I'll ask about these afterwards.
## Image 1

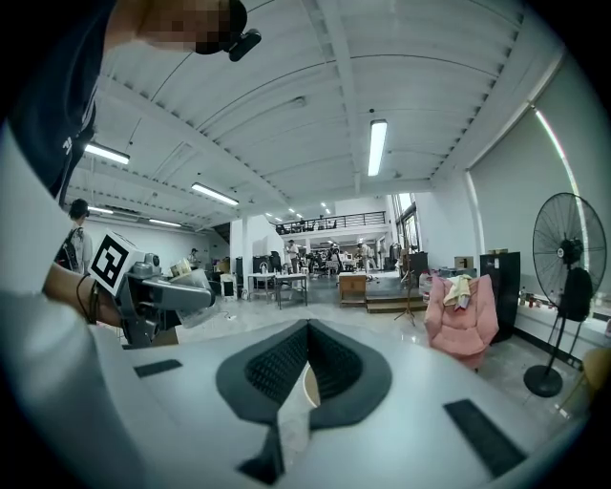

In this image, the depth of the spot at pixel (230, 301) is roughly 3.84 meters.
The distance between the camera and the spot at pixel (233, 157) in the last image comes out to 2.08 meters.
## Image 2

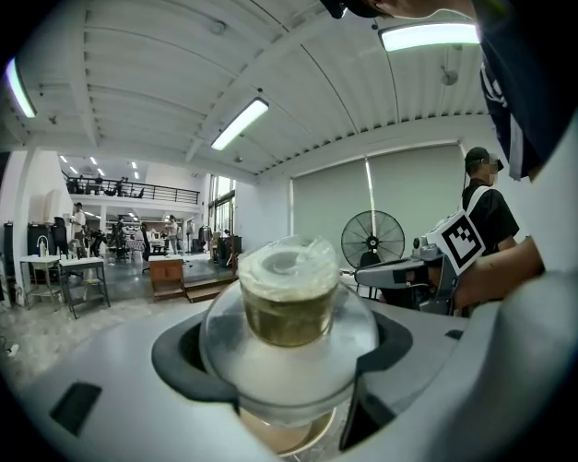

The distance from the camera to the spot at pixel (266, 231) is 3.64 meters.
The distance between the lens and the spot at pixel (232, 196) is 5.04 meters.
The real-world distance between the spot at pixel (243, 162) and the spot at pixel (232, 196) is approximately 2.22 meters.
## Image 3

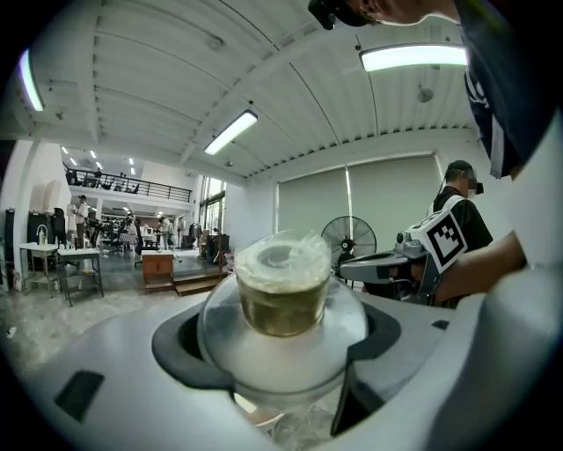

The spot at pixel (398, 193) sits 1.94 meters from the camera.
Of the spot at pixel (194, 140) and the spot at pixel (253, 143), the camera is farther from the spot at pixel (253, 143).
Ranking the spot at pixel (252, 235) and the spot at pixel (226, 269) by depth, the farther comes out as the spot at pixel (252, 235).
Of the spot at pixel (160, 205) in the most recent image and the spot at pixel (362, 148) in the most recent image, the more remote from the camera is the spot at pixel (160, 205) in the most recent image.
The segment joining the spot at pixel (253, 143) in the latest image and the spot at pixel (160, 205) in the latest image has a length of 4.97 meters.
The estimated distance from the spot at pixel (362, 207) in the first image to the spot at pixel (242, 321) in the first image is 5.48 meters.
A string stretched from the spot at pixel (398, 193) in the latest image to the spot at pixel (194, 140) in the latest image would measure 3.80 meters.
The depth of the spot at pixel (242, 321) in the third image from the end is 2.53 meters.
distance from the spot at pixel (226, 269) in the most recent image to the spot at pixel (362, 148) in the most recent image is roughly 4.10 meters
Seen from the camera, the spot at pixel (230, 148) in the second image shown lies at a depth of 2.47 meters.
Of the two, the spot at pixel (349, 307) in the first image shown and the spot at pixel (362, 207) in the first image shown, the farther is the spot at pixel (362, 207) in the first image shown.
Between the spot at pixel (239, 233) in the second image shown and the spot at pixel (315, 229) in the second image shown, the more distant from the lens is the spot at pixel (239, 233) in the second image shown.
